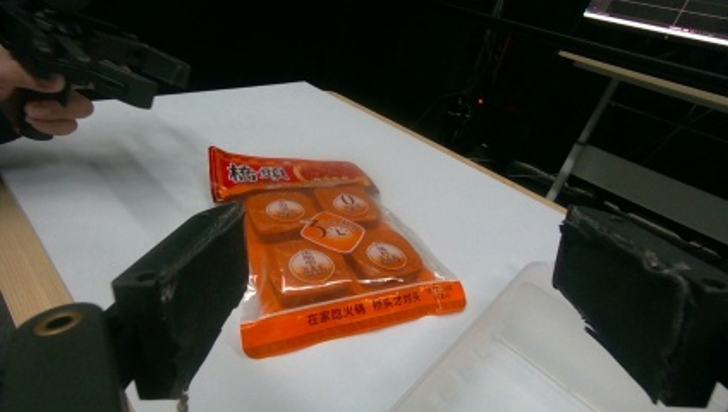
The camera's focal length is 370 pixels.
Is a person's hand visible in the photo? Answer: Yes, a hand is visible at the left edge, holding a black device.
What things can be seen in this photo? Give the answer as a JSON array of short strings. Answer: ["orange and red food packet", "translucent plastic container", "white table", "black gripper jaws", "hand holding a black device", "table in the background", "part of a lit screen"]
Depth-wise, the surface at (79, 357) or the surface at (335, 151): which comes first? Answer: The surface at (79, 357).
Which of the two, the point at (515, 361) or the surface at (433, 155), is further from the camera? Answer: The surface at (433, 155).
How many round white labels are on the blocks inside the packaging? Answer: Four round labels
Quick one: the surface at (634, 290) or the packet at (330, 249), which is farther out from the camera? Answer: The packet at (330, 249).
